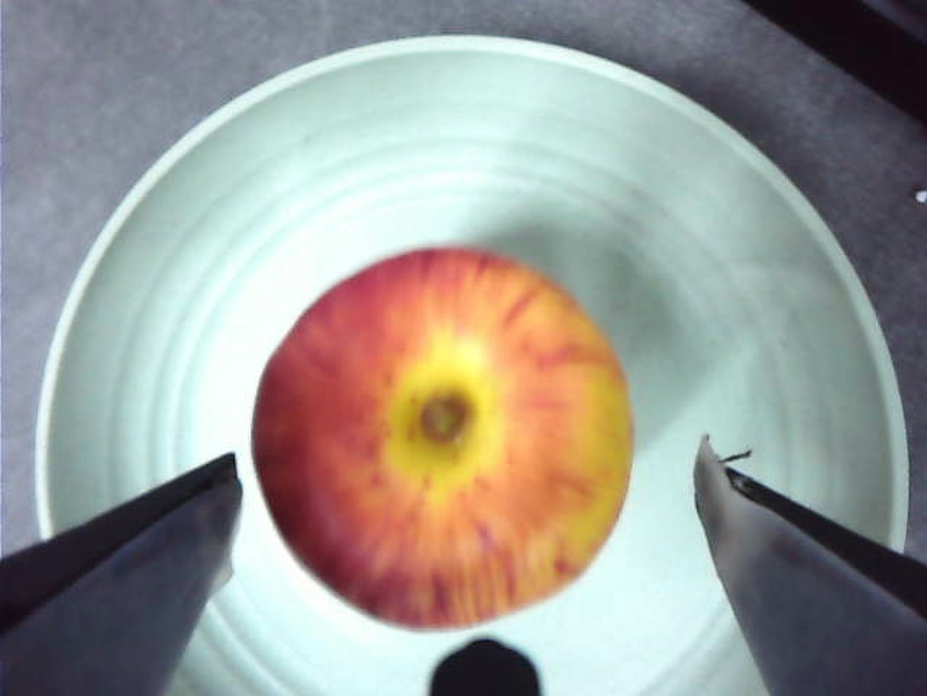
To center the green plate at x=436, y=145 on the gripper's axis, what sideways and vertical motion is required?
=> left by 1.0 cm, then up by 6.0 cm
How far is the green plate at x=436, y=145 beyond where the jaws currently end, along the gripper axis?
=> 6.1 cm
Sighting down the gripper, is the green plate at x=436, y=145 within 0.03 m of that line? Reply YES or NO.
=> NO
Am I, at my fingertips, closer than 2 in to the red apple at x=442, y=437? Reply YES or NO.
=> YES
